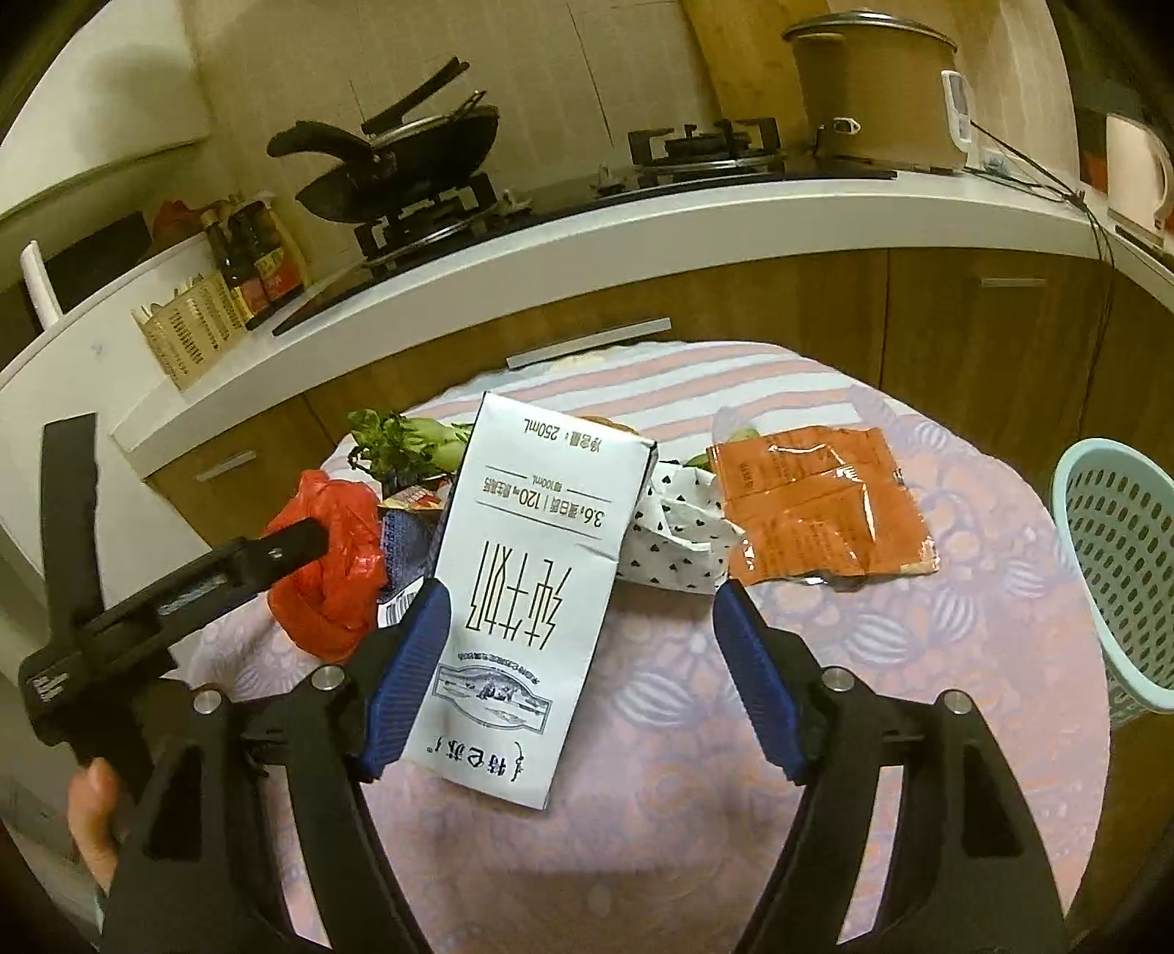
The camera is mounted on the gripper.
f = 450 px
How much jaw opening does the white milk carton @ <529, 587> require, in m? 0.054 m.
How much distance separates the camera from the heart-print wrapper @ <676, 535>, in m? 0.170 m.
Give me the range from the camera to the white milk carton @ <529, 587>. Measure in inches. 5.2 in.
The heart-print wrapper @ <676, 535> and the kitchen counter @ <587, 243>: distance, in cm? 24.5 cm.
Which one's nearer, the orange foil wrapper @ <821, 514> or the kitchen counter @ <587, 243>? The orange foil wrapper.
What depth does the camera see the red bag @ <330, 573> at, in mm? 173 mm.
